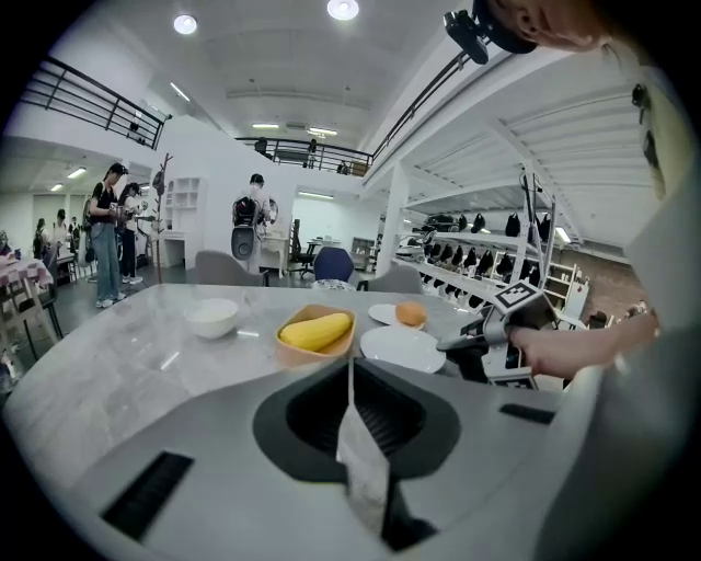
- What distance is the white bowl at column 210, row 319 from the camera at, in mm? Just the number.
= 222
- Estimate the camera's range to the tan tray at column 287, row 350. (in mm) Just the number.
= 212
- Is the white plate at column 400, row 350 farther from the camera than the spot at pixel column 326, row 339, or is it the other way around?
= white plate at column 400, row 350
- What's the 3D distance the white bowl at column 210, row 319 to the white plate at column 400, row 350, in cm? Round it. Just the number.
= 35
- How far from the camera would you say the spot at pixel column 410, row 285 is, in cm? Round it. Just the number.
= 122
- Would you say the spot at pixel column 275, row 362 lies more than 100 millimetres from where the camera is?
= yes
